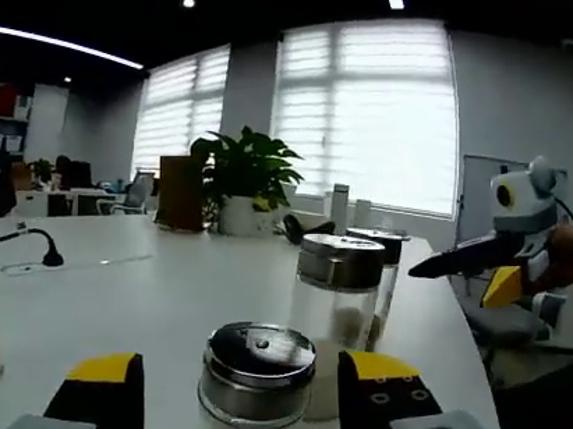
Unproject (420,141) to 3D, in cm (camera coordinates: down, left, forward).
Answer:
(-59.5, -110.7, 216.8)

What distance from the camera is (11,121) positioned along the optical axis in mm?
2880

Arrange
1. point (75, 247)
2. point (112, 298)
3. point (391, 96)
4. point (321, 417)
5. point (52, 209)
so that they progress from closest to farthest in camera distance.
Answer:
point (321, 417) → point (112, 298) → point (75, 247) → point (391, 96) → point (52, 209)

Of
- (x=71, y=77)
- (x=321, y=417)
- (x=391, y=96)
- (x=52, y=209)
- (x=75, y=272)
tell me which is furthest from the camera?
(x=71, y=77)

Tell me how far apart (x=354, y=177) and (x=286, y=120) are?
868 millimetres

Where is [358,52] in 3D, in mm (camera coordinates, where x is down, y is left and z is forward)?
(-1492, -717, 2362)

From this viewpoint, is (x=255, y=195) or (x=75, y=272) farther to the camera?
(x=255, y=195)

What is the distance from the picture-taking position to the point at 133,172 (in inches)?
152.29

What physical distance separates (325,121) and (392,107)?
623 millimetres

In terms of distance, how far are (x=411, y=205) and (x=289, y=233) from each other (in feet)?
5.384

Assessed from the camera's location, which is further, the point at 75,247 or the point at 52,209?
the point at 52,209

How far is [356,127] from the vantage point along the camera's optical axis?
2.412 m

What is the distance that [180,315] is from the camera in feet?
0.978

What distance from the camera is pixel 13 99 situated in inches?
112.70

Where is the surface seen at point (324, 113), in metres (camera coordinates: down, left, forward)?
(-0.915, -0.360, 2.546)

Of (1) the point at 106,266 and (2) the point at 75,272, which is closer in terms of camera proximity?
(2) the point at 75,272

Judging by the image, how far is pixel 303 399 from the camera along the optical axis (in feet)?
0.303

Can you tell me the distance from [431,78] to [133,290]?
8.523ft

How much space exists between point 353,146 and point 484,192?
46.19 inches

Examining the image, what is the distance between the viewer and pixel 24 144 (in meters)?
3.117

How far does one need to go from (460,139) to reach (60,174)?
3682 mm

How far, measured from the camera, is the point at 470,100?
6.241ft

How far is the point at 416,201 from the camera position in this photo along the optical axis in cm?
220.2
